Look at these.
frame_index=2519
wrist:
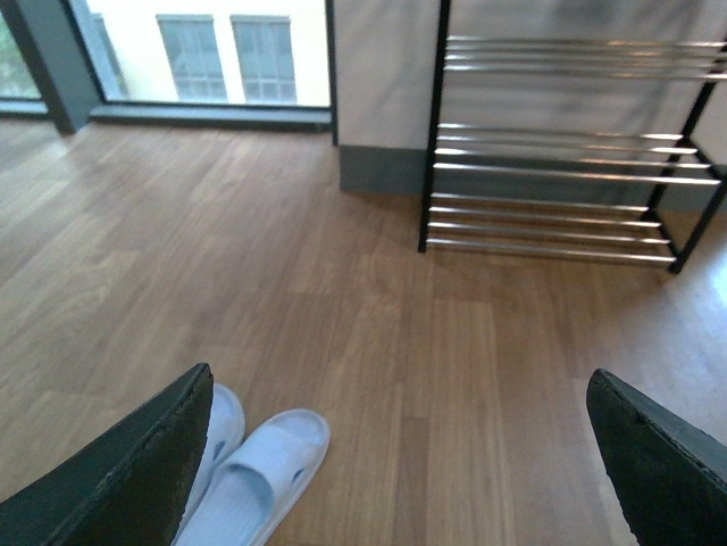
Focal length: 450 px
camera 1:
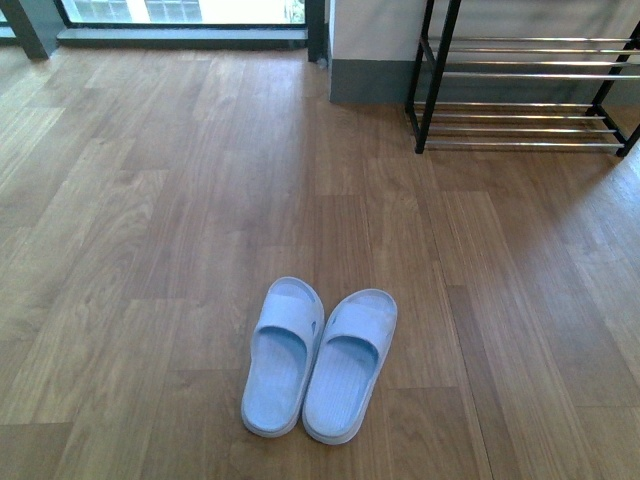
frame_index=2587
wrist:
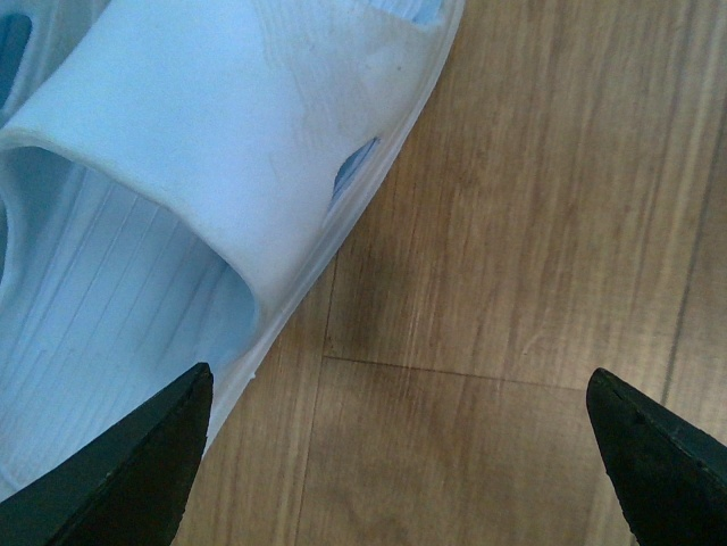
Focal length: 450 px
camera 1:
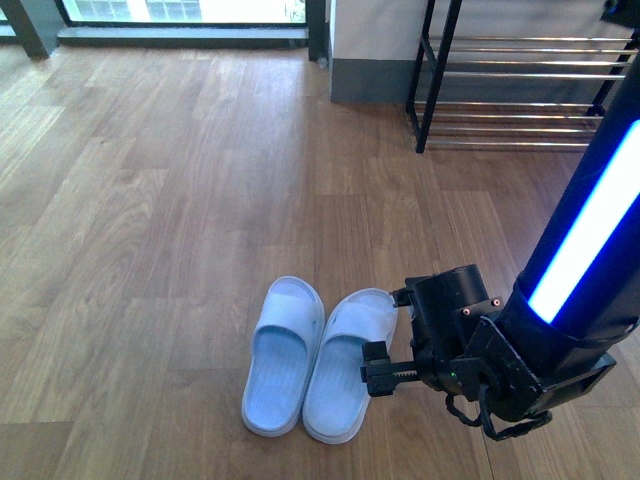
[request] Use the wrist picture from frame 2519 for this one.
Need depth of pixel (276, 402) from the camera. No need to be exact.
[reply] 675mm
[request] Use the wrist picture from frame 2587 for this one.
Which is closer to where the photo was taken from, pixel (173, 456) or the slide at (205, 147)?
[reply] pixel (173, 456)
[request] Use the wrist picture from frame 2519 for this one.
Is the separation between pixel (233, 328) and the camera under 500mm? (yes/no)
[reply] no
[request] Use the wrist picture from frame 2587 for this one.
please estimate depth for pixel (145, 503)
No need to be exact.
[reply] 73mm
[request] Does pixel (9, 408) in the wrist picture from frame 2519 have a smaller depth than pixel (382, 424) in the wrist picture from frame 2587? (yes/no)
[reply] no
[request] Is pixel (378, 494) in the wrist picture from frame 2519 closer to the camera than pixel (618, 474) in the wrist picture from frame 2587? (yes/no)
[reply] no
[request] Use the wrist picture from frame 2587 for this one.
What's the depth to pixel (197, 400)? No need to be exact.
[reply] 89mm
